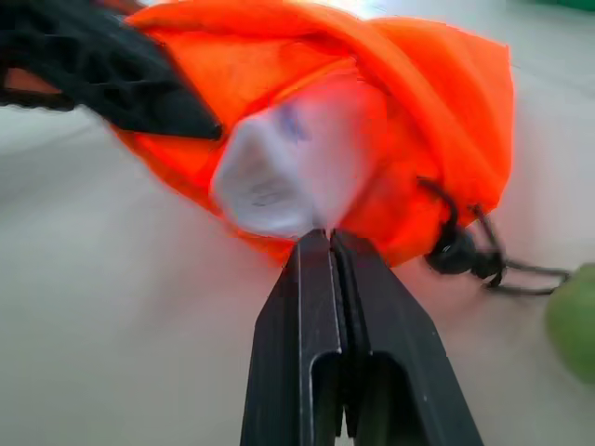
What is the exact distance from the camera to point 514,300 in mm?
135

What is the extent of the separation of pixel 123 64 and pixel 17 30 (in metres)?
0.035

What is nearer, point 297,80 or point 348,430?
point 348,430

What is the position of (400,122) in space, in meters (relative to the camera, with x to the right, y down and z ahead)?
(0.033, -0.031, 0.113)

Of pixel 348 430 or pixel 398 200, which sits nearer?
pixel 348 430

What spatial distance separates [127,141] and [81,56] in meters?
0.028

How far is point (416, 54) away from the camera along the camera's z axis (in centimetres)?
12.2

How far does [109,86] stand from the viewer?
10.9cm

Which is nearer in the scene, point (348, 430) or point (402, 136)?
point (348, 430)

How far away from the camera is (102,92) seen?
110mm

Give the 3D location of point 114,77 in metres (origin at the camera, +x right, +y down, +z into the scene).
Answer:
(-0.053, -0.043, 0.107)

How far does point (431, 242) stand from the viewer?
112mm

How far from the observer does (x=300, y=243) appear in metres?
0.090

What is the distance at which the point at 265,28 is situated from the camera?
0.361 ft

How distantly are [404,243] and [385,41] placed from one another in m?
0.062

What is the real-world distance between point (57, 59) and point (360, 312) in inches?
4.52

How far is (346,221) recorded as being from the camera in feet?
0.365

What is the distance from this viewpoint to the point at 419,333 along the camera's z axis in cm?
6.1

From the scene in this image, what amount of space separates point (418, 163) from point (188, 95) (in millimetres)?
73

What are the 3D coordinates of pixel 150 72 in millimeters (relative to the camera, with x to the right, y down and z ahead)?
(-42, -44, 106)

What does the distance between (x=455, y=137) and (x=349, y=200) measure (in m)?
0.038
